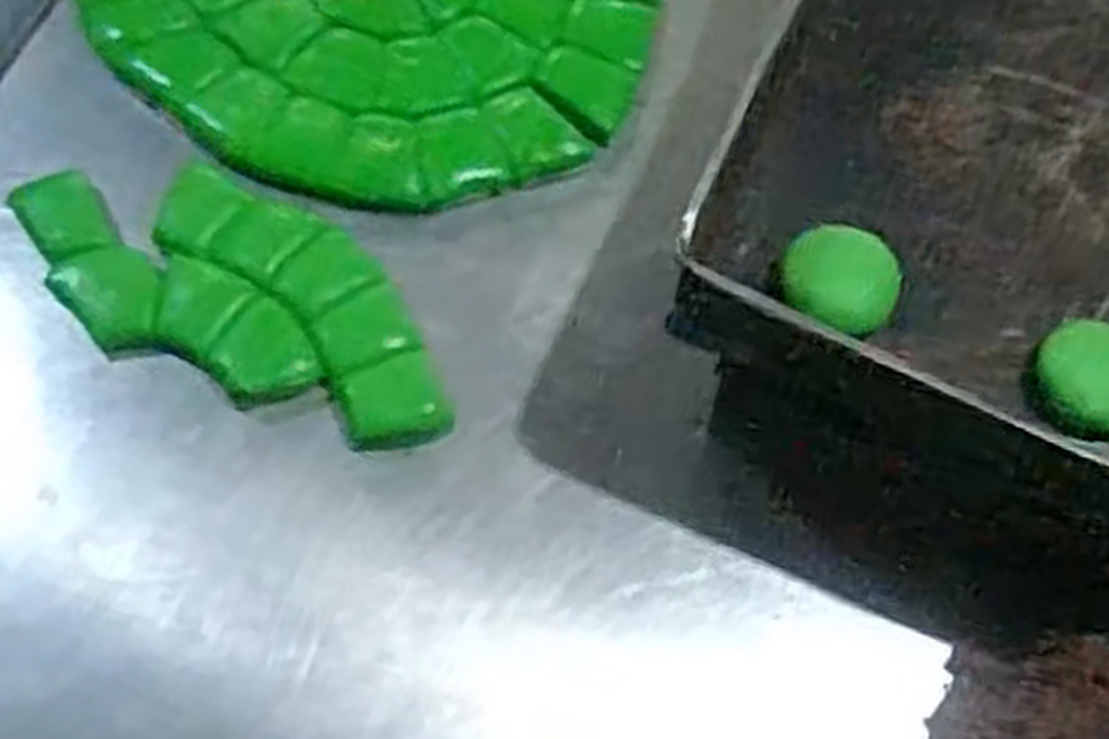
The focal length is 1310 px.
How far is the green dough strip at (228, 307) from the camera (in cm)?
67.5
